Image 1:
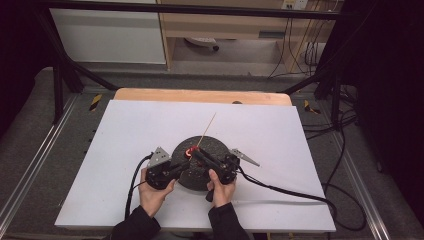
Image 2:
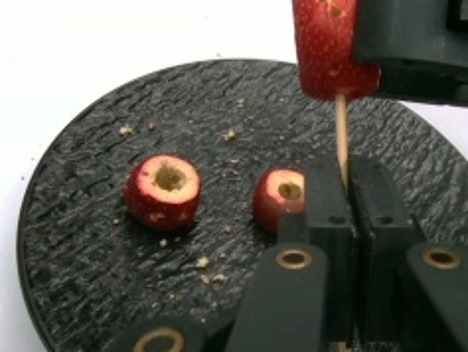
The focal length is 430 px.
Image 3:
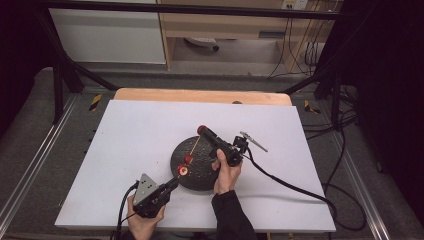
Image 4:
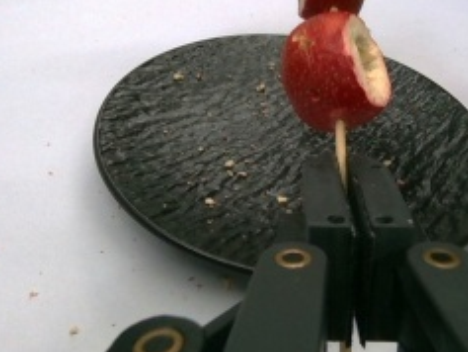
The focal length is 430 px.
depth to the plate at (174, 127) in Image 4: 0.23 m
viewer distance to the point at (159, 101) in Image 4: 0.25 m
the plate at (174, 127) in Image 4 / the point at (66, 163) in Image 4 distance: 0.06 m
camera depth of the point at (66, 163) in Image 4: 0.23 m
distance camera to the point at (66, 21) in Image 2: 0.31 m
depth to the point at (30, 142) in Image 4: 0.24 m
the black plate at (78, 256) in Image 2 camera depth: 0.17 m
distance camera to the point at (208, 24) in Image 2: 0.32 m
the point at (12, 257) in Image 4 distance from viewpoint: 0.19 m
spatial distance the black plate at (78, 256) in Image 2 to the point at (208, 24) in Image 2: 0.22 m
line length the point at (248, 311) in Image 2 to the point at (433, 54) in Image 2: 0.06 m
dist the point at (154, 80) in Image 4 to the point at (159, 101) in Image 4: 0.02 m
